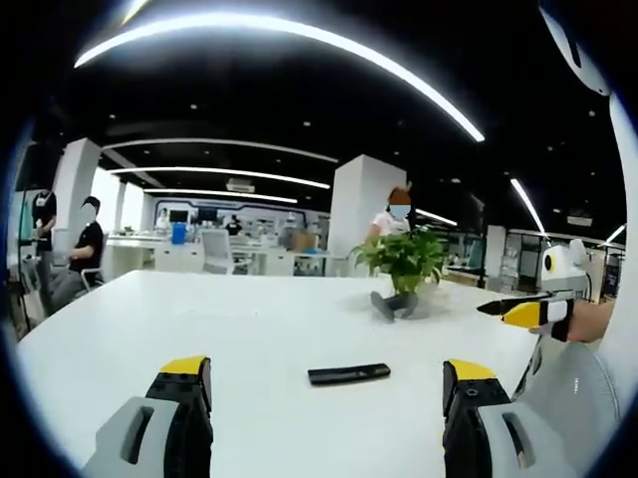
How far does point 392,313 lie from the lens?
63.5 centimetres

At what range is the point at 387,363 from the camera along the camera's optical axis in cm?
38.3

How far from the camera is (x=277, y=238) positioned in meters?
3.480

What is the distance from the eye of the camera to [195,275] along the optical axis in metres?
0.919

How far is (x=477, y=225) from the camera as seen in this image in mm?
1604

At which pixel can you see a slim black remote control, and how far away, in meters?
[348, 374], 0.322 meters

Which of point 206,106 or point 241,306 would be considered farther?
point 206,106

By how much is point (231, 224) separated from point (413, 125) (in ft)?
14.379

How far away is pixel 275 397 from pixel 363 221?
10.390ft

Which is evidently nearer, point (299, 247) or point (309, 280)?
point (309, 280)

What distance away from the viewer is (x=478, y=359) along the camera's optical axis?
0.364 metres

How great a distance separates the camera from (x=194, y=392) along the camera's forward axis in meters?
0.061

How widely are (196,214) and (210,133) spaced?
2.510 metres

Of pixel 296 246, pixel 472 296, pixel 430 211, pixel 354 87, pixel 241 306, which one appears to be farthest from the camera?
pixel 430 211

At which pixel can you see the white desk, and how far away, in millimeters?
(249, 319), 538 millimeters

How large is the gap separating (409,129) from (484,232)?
1.680 m

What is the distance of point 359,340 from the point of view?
0.491 meters

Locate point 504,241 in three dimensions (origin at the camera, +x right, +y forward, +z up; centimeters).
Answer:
(428.1, 386.5, 38.1)

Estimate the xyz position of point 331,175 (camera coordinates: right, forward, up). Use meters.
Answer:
(0.019, 4.562, 1.851)
